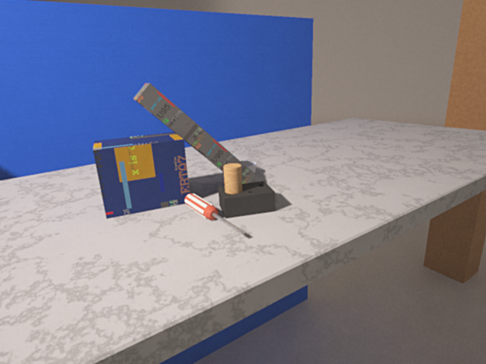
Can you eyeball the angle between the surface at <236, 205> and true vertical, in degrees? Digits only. 0
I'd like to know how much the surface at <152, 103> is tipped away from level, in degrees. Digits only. 90
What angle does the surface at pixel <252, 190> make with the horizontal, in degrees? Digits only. 0
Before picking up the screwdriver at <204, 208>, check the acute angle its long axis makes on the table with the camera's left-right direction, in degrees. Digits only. 55
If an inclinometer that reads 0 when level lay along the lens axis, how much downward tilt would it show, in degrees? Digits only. 19
